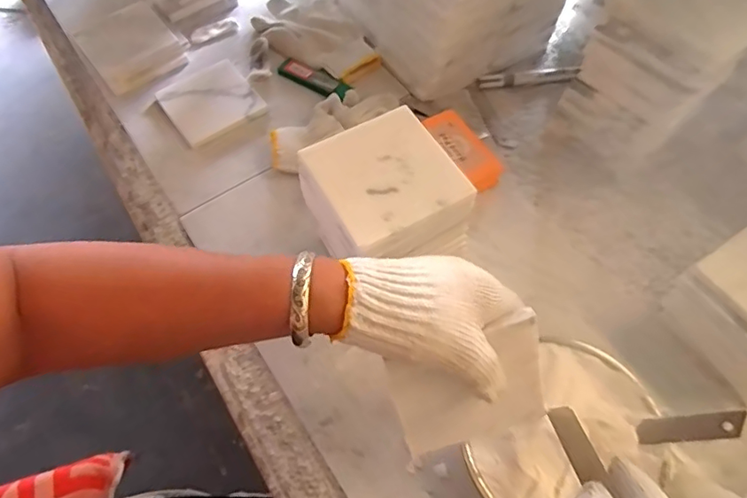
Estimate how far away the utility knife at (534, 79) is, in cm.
66.0
